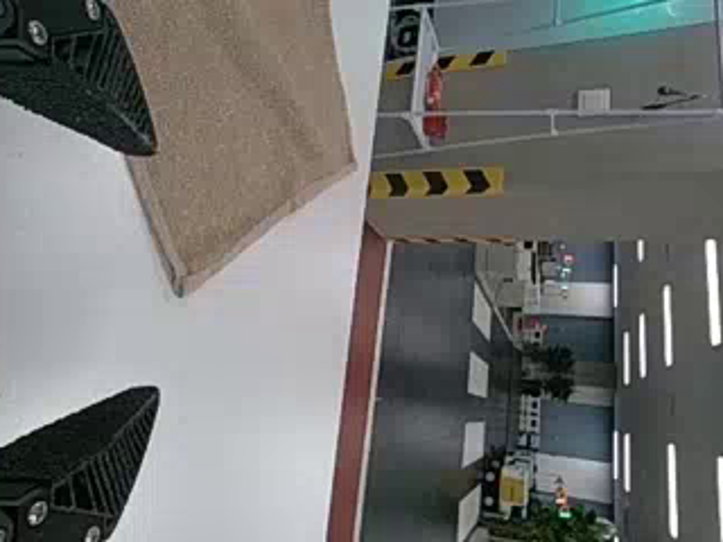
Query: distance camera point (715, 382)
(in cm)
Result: About 549.2 cm.
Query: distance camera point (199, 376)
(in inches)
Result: Looks like 13.6 in.
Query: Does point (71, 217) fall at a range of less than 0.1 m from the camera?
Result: nope
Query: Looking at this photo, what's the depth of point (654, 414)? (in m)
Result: 8.466 m or so.
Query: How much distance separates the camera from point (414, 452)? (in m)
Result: 4.027 m or so.
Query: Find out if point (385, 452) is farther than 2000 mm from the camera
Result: yep
